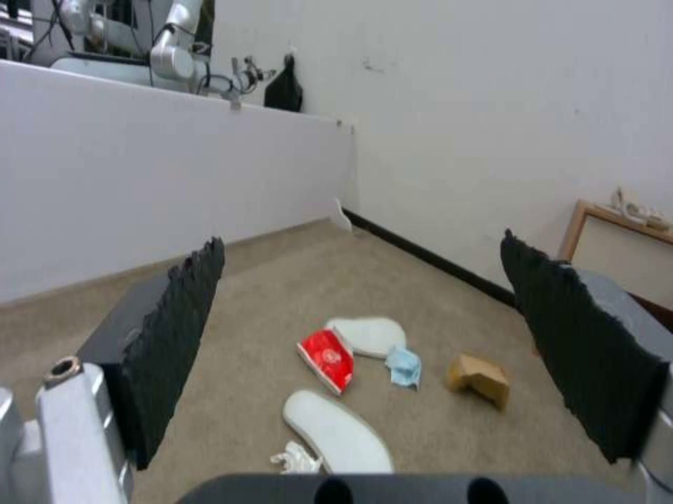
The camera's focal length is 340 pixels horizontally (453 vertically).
<question>In this picture, how far from the camera is the point at (446, 253), in m? Return JSON.</question>
<answer>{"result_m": 1.691}</answer>
<question>Given the point at (642, 111) and the point at (337, 426), return the one farther from the camera. Return JSON.</question>
<answer>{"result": "point at (642, 111)"}</answer>
<question>In this picture, how far from the camera is the point at (174, 206), in m? Return JSON.</question>
<answer>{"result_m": 1.067}</answer>
<question>Which one is closer up, the point at (332, 78) or the point at (471, 432)? Return JSON.</question>
<answer>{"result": "point at (471, 432)"}</answer>
<question>How much distance separates the camera from the point at (262, 318), in m? Return JSON.</question>
<answer>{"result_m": 1.013}</answer>
<question>Taking depth into account, what's the distance between the point at (174, 206) and the point at (262, 318), in m? Return JSON.</question>
<answer>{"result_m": 0.390}</answer>
<question>Length of the straight line joining the point at (337, 426) and the point at (446, 253), in m? Return JSON.</question>
<answer>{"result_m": 1.159}</answer>
